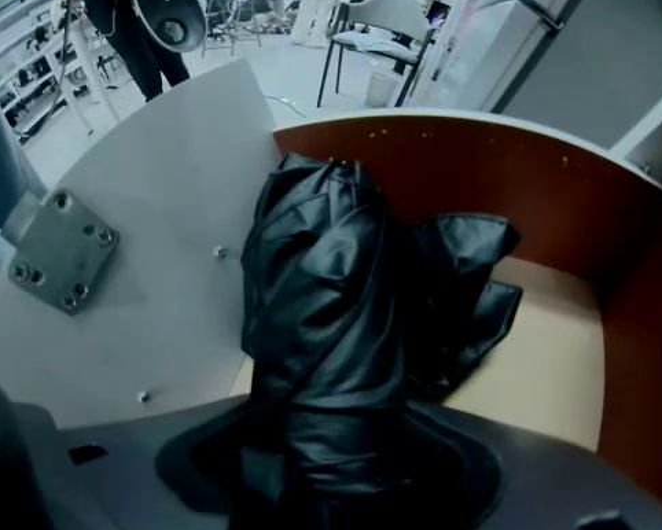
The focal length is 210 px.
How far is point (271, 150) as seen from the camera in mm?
145

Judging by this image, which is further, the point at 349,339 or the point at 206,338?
the point at 206,338

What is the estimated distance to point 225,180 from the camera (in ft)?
0.391

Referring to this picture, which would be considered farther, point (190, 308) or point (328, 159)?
point (328, 159)

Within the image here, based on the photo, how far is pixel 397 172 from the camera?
128 millimetres

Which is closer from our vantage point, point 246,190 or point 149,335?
point 149,335

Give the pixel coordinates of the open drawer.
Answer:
(550, 203)

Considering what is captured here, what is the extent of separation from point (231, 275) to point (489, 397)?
179 mm

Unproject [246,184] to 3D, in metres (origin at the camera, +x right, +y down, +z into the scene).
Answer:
(-0.057, -0.055, 0.133)

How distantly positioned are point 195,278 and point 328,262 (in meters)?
0.082

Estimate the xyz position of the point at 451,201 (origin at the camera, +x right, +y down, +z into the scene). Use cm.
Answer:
(7.8, -4.4, 12.5)

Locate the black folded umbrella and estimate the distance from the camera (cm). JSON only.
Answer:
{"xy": [322, 286], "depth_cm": 8.8}

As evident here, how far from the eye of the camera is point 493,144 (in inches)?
3.50

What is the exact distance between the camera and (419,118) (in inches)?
3.90

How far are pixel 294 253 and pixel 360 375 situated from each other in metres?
0.064

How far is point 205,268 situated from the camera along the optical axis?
11.6 cm

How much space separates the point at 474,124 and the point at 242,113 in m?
0.136

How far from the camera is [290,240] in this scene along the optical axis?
0.101 metres

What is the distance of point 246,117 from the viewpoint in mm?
121
